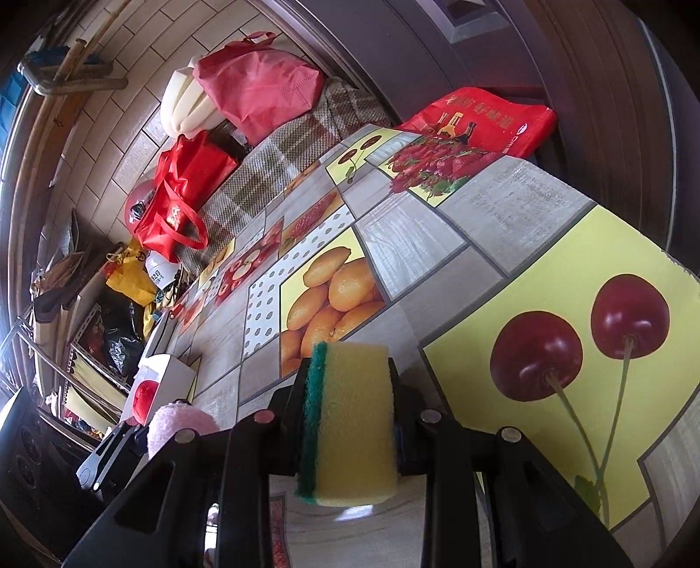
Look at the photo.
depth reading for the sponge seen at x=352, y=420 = 78 millimetres.
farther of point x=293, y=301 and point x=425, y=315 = Point x=293, y=301.
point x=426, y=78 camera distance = 480 millimetres.
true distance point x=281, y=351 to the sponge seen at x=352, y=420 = 140 millimetres.
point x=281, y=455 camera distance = 67 millimetres.
